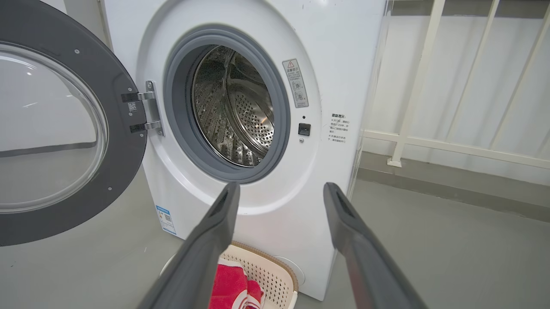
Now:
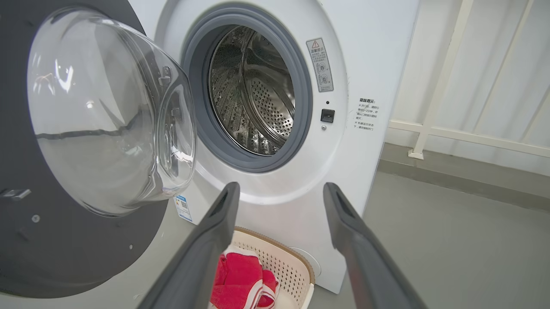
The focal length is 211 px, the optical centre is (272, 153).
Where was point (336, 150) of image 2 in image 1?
[313, 161]
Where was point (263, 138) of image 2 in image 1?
[247, 149]
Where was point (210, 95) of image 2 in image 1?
[193, 109]
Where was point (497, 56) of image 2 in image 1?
[464, 69]
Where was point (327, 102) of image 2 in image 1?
[303, 117]
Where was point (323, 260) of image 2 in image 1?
[306, 268]
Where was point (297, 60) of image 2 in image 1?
[275, 78]
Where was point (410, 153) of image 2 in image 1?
[388, 162]
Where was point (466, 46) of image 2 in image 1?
[435, 61]
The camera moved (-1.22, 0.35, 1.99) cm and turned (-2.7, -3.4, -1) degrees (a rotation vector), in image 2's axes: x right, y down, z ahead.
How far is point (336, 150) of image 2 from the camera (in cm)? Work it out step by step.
Match in image 1: (313, 161)
Lens distortion: small
Corrected for the turn = (313, 161) rotated by (2.7, 3.4, 1) degrees = (326, 152)
Shift in x = 326 − 336 = -10 px
Pixels from centre = 326 − 272 = 54 px
Depth = (focal length × move right − pixels from centre × move ahead) / shift = (211 × (-1.22) − 54 × 1.99) / (-10) = (-257.42 − 107.46) / (-10) = -364.88 / (-10) = 36.5 cm
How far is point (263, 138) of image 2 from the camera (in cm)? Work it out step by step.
Match in image 1: (247, 149)
Lens distortion: small
Corrected for the turn = (247, 149) rotated by (2.7, 3.4, 1) degrees = (260, 139)
Shift in x = 260 − 263 = -3 px, too small to triangulate
Depth by eye ≈ 77.4 cm
